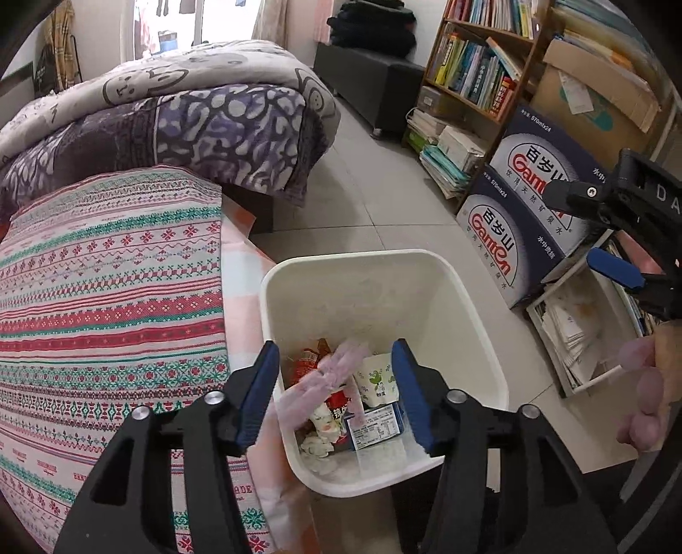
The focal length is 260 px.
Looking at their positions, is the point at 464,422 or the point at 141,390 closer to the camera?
the point at 464,422

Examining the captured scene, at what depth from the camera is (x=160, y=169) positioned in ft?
1.08

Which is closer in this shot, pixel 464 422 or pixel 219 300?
pixel 464 422

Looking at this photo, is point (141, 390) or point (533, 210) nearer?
point (141, 390)

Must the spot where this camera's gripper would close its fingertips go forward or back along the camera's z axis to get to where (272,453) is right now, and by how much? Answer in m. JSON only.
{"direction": "forward", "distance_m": 0.031}

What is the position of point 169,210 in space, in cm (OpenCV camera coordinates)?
(-20.2, -8.8, 26.5)

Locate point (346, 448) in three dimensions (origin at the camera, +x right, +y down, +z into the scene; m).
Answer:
(0.016, 0.253, 0.343)

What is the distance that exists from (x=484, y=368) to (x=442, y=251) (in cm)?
52.0

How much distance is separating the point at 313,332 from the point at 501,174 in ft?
2.18

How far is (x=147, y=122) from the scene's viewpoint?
0.999 ft

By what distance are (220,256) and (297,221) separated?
17.49 inches

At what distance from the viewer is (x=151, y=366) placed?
6.80 inches

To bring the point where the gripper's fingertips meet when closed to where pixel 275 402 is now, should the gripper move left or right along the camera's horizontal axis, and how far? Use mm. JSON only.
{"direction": "left", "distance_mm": 46}

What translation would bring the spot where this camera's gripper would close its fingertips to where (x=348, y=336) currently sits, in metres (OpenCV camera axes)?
(0.021, 0.054, 0.296)

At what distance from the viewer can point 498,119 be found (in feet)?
1.77

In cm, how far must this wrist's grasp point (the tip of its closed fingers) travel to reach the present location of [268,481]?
12.2

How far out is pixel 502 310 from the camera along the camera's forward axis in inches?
24.55

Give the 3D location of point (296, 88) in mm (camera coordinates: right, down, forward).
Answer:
(-78, -380, 408)

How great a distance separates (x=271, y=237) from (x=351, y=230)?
0.21 metres

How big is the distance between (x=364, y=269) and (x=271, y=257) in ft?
1.14

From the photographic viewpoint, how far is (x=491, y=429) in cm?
6.1

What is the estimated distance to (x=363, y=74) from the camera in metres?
0.95

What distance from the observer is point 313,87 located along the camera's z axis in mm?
433

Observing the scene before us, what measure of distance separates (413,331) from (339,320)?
0.11 metres

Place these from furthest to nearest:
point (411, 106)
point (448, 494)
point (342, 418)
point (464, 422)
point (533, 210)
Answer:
1. point (411, 106)
2. point (533, 210)
3. point (342, 418)
4. point (464, 422)
5. point (448, 494)

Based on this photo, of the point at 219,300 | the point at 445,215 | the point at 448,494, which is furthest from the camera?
the point at 445,215

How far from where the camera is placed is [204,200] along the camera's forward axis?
0.31 meters
